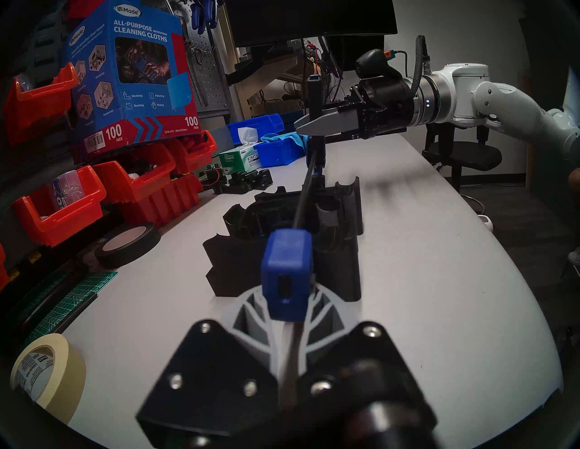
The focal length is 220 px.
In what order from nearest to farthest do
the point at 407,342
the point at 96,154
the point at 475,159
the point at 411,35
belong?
the point at 407,342 < the point at 96,154 < the point at 475,159 < the point at 411,35

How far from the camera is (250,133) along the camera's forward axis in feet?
2.394

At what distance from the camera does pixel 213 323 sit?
0.261ft

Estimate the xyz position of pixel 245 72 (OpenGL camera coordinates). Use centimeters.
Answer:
(-17.0, 59.4, -79.3)

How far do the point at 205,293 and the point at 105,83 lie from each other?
323 millimetres

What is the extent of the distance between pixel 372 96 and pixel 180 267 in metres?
0.331

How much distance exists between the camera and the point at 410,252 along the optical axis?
20.3 cm

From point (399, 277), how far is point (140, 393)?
21.6 centimetres

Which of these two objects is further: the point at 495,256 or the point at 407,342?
the point at 495,256

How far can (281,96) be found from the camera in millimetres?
1657

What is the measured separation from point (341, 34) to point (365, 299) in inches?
34.45

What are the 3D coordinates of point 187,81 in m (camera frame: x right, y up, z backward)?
(-0.195, 0.279, -0.384)

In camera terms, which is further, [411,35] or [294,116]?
[411,35]

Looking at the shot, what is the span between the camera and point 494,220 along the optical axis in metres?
1.511

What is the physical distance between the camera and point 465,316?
13.0 centimetres

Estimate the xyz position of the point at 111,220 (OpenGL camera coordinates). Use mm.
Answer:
(-449, 14, -500)

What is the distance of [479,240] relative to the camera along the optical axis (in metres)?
0.194

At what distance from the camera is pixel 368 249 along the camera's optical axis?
0.222 meters

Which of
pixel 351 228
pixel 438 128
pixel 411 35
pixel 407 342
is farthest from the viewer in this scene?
pixel 411 35

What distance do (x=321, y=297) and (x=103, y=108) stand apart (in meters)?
0.388

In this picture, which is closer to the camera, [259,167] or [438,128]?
[259,167]

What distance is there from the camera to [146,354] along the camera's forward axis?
15.6 centimetres

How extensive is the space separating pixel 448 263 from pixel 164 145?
0.440 meters
